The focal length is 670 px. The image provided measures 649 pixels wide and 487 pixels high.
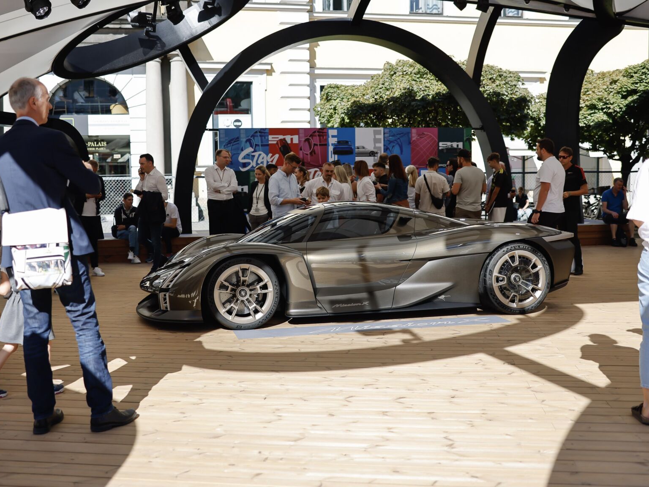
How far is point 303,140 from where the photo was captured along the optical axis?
15.1m

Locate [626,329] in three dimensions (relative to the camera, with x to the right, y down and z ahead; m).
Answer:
(2.81, 0.80, 6.39)

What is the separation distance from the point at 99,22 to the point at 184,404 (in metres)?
8.89

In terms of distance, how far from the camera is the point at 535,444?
11.8ft

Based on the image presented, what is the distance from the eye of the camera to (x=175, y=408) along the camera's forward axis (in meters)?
4.21

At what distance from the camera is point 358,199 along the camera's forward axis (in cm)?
1003

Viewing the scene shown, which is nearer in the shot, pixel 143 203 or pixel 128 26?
pixel 143 203

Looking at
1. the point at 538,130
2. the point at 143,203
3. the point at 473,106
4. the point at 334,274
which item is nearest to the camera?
the point at 334,274

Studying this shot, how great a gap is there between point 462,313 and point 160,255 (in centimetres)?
467

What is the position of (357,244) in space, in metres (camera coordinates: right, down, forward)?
(0.32, 0.01, 6.56)

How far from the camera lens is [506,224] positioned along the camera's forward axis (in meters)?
7.16

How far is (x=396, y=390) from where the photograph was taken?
15.0ft

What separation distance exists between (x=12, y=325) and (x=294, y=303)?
2.75 meters

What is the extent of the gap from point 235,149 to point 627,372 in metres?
10.9

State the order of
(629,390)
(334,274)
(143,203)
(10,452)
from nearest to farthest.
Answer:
(10,452), (629,390), (334,274), (143,203)

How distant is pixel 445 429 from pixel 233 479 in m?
1.30

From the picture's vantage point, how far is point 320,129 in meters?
15.1

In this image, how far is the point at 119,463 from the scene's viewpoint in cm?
336

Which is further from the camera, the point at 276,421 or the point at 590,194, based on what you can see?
the point at 590,194

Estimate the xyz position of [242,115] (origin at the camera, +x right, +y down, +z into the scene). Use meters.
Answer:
(-3.55, -5.54, 28.84)

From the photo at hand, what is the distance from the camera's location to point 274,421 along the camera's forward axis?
398cm

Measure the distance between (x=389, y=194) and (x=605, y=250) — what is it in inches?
208

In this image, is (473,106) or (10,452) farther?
(473,106)
